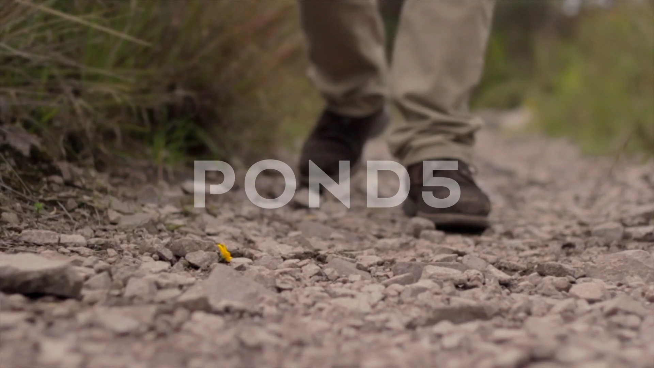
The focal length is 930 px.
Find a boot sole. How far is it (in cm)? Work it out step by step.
Pixel: (449, 218)
Edges: (402, 208), (488, 226)
Size in the image = √((488 - 402)² + (226 - 208)²) = 88 px
Physical size ≈ 13.0 cm
Depth = focal length · physical size / size in the image = 930 · 13.0 / 88 = 137.4 cm
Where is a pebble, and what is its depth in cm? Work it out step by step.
Pixel: (40, 237)
Edges: (20, 235), (58, 238)
Size in the image = √((58 - 20)² + (238 - 235)²) = 38 px
Physical size ≈ 4.6 cm
Depth = focal length · physical size / size in the image = 930 · 4.6 / 38 = 112.6 cm
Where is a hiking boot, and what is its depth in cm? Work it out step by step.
Pixel: (456, 213)
Edges: (410, 186), (488, 214)
Size in the image = √((488 - 410)² + (214 - 186)²) = 83 px
Physical size ≈ 12.3 cm
Depth = focal length · physical size / size in the image = 930 · 12.3 / 83 = 137.8 cm
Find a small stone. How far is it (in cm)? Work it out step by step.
Pixel: (454, 315)
Edges: (409, 323), (492, 309)
Size in the image = √((492 - 409)² + (323 - 309)²) = 84 px
Physical size ≈ 8.9 cm
Depth = focal length · physical size / size in the image = 930 · 8.9 / 84 = 98.5 cm
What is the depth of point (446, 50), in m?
1.400
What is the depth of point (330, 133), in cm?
163.7
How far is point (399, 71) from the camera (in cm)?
144.6
